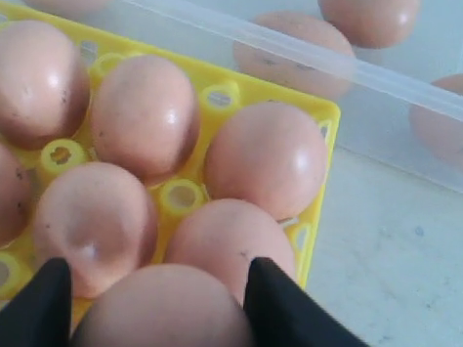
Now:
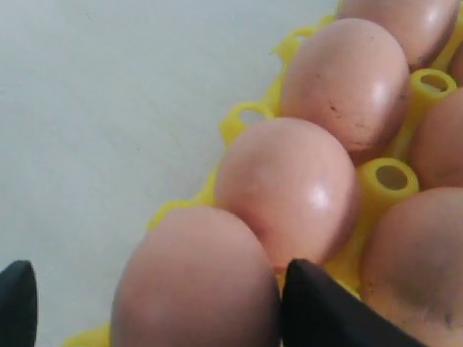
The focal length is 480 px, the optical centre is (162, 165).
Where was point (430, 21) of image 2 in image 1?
out of view
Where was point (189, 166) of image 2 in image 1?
out of view
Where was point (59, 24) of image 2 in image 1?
out of view
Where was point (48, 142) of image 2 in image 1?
out of view
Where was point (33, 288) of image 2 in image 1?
on the gripper
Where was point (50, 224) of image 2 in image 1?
out of view
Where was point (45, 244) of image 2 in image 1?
out of view
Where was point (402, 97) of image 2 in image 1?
out of view
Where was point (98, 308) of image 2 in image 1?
out of view
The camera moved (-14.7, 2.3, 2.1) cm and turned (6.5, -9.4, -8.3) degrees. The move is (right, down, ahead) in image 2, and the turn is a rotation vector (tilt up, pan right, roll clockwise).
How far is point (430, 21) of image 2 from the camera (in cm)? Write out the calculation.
In image 1: out of view, so can't triangulate
Estimated depth ≈ 17.4 cm
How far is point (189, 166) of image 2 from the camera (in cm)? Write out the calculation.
In image 1: out of view, so can't triangulate
Estimated depth ≈ 20.7 cm
